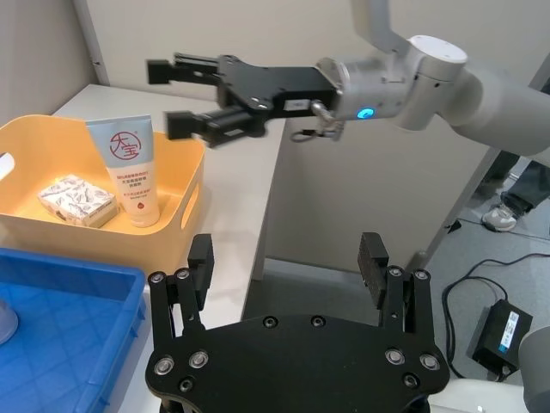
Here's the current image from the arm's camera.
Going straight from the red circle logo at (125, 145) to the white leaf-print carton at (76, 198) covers 5 inches.
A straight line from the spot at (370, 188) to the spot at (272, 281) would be 26 inches long.
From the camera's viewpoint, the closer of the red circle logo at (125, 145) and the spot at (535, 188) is the red circle logo at (125, 145).
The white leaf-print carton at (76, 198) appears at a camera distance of 18 inches.
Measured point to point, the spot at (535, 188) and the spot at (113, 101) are 82 inches apart.
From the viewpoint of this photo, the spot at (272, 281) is 58 inches away.
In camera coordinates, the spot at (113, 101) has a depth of 32 inches.
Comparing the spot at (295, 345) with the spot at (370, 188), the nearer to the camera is the spot at (295, 345).
